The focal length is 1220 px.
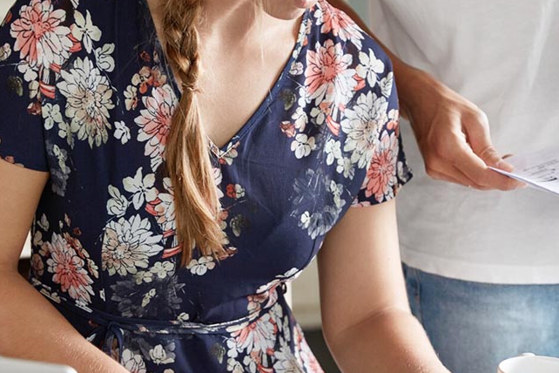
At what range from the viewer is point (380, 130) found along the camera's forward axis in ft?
4.73

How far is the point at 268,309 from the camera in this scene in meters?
1.49

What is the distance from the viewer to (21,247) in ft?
4.38

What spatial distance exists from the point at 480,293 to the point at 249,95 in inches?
17.3

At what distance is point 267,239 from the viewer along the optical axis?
138cm

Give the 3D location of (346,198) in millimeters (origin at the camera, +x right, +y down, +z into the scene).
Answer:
(77, 14, 1422)

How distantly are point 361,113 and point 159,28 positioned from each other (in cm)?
26

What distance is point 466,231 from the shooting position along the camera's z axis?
5.23ft

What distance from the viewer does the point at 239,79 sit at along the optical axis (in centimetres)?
138

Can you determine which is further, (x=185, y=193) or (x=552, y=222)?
(x=552, y=222)

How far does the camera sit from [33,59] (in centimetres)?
129

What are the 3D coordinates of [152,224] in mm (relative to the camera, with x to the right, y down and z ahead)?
(-140, 42, 1350)

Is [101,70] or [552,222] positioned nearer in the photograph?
[101,70]

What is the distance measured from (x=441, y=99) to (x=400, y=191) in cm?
21

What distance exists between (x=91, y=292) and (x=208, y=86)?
0.27 m

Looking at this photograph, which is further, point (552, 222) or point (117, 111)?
point (552, 222)

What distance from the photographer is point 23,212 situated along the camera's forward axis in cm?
131

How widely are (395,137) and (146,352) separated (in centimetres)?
39

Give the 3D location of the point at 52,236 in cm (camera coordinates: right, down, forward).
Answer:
(-26, 6, 140)

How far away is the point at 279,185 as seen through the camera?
54.1 inches

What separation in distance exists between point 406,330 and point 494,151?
0.80 feet
